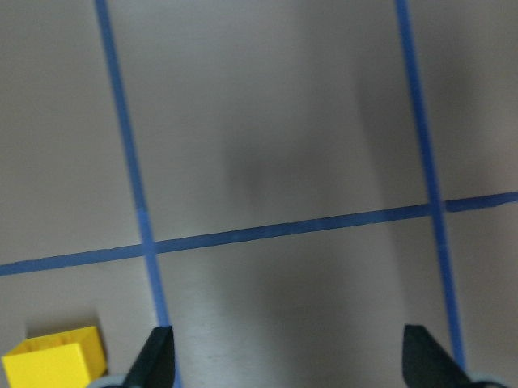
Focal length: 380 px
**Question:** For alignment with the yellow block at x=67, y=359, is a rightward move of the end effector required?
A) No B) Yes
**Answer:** A) No

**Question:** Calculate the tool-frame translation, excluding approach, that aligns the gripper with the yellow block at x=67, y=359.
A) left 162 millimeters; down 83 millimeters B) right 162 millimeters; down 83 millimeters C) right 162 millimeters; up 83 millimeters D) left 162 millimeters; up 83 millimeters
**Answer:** A) left 162 millimeters; down 83 millimeters

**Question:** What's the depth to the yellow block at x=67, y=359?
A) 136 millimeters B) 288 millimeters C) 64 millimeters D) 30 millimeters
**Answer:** B) 288 millimeters

